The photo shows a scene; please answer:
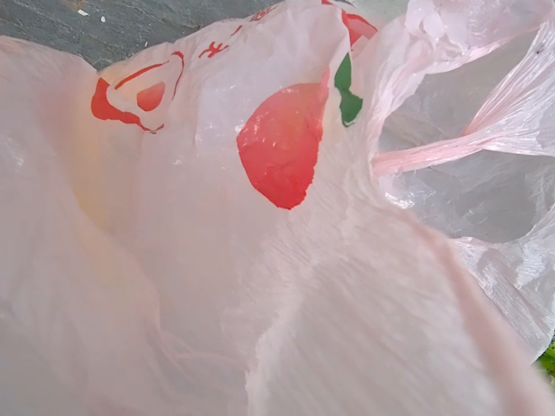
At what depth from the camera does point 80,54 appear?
0.897ft

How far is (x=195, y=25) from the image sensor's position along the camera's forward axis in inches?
13.89

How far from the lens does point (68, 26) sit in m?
0.277

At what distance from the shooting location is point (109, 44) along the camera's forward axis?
0.291 metres
